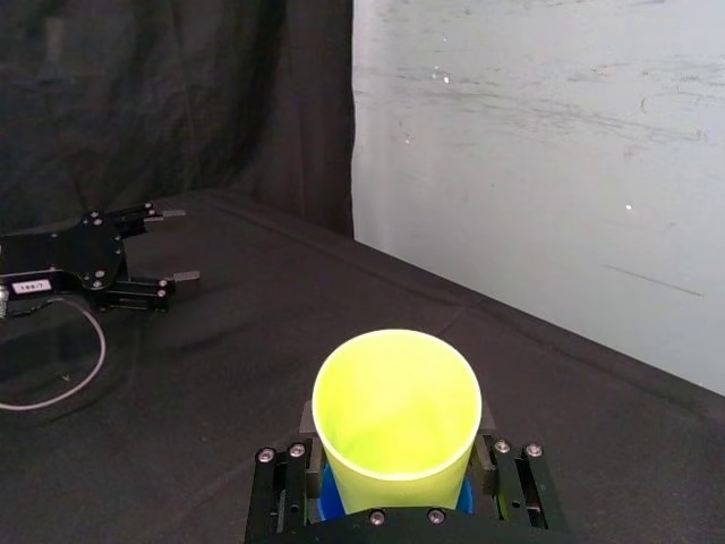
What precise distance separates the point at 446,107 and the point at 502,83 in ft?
0.360

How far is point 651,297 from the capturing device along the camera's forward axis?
1.962ft

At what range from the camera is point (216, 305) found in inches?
18.40

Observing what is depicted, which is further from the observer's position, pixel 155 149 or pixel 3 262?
pixel 155 149

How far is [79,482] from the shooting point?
28.2 centimetres

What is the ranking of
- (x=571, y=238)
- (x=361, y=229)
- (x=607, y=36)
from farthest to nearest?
1. (x=361, y=229)
2. (x=571, y=238)
3. (x=607, y=36)

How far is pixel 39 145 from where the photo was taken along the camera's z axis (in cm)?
63.9

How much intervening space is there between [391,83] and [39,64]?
21.17 inches

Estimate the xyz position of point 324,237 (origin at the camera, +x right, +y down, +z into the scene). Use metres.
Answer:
(-0.059, -0.058, 0.617)

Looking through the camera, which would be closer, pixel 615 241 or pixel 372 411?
pixel 372 411

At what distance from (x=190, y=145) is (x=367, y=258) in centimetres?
41.5

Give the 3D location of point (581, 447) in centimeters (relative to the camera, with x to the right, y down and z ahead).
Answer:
(14.6, 11.4, 30.0)

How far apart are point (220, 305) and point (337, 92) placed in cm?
48.7

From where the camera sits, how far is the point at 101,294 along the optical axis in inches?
12.24

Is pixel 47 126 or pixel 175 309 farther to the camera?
pixel 47 126

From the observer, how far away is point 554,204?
658 millimetres

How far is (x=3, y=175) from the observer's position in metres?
0.632

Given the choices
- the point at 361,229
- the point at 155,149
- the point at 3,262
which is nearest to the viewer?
the point at 3,262

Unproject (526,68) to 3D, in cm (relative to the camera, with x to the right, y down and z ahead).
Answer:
(22.4, -29.6, 62.2)

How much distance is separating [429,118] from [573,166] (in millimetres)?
268

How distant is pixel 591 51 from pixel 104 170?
72.1cm

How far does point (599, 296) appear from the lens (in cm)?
65.2

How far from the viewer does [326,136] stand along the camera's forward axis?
0.817 metres
